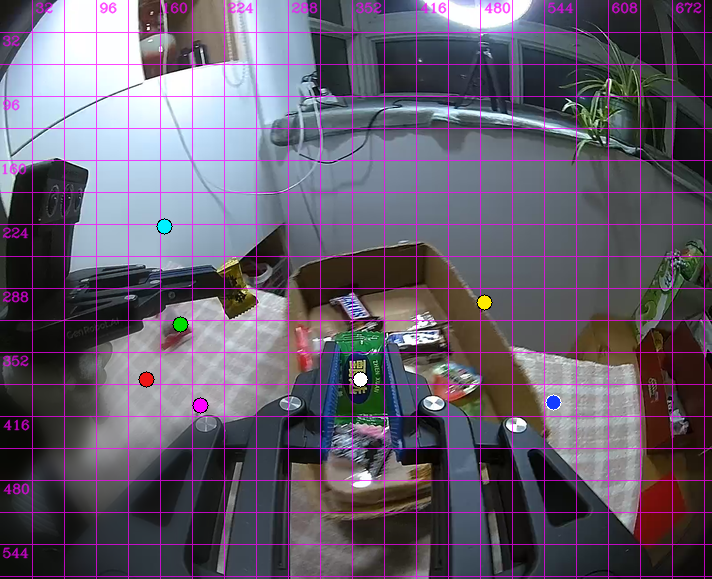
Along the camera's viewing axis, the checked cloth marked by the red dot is 26 centimeters out.
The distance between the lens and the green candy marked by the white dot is 11 centimeters.
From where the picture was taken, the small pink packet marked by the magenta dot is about 24 centimeters away.
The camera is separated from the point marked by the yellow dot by 68 centimeters.
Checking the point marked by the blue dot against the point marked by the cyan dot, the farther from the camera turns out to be the point marked by the cyan dot.
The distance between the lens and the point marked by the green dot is 31 centimeters.
